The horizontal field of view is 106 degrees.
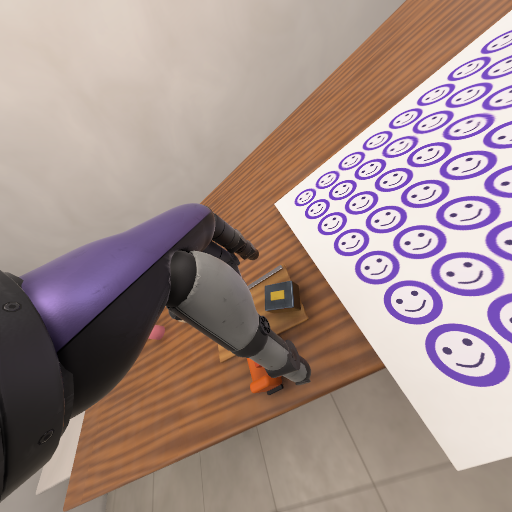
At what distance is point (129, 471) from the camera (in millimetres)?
442

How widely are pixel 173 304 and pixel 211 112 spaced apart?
4.550ft

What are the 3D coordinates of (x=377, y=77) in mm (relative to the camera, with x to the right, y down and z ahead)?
(320, -469, 502)

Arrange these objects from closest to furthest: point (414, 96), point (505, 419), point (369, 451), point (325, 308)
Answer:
point (505, 419) < point (325, 308) < point (414, 96) < point (369, 451)

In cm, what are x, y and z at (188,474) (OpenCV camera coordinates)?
(-39.6, 128.3, 112.0)

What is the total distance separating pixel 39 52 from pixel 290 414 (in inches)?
79.08

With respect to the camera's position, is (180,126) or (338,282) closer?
(338,282)

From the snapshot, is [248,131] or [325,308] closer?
[325,308]

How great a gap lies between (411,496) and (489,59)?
3.925ft

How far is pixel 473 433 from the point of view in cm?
15.3

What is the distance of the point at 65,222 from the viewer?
1.339 m

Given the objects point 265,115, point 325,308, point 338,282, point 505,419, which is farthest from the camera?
point 265,115

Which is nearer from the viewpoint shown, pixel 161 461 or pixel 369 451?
pixel 161 461

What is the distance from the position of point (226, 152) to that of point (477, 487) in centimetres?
184.3

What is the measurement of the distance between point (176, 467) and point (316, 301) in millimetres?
1601

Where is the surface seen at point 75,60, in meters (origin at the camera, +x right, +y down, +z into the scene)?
(-0.825, -0.894, 0.872)

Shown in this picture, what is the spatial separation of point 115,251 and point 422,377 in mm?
276

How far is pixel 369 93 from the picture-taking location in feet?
1.622

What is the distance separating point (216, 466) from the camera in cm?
104.7

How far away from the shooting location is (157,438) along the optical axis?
1.423 ft

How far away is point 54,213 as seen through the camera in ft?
4.198

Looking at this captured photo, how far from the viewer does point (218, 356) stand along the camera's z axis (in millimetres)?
429

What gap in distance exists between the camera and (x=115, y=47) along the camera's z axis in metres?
0.881
